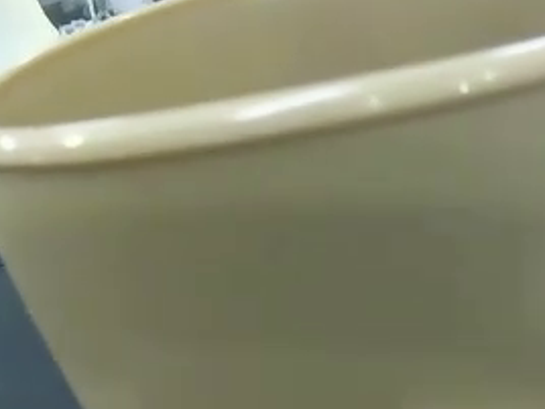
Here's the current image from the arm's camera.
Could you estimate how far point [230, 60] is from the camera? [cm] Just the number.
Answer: 11.4
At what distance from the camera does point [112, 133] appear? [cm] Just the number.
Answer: 5.2
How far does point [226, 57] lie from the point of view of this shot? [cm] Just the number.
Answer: 11.3
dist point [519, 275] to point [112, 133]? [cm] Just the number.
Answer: 3.1
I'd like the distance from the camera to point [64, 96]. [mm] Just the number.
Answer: 97
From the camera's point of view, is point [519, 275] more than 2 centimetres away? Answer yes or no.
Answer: Yes.
